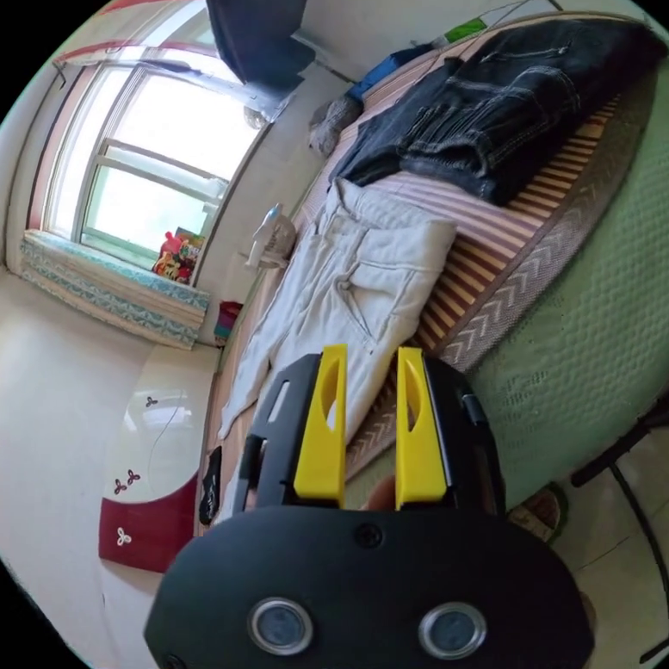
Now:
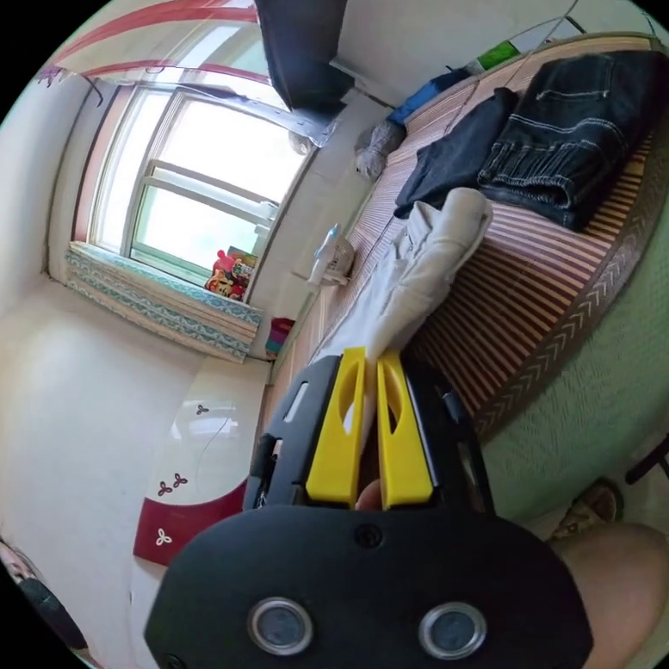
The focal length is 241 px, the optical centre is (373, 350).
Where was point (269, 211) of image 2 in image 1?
[217, 189]
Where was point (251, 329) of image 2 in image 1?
[199, 314]
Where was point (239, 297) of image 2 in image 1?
[186, 280]
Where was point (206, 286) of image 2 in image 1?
[153, 269]
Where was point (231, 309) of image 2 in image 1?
[177, 293]
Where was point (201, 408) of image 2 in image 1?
[149, 400]
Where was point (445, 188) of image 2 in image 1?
[372, 160]
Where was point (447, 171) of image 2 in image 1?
[377, 143]
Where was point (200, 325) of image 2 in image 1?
[147, 312]
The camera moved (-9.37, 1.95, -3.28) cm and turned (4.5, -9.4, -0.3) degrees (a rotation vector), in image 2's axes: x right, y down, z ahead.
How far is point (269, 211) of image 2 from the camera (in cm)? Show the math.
Same point in image 1: (217, 189)
Lens distortion: too large to triangulate
Depth by eye ≈ 181.8 cm
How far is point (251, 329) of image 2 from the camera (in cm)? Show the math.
Same point in image 1: (199, 314)
Lens distortion: too large to triangulate
Depth by eye ≈ 216.3 cm
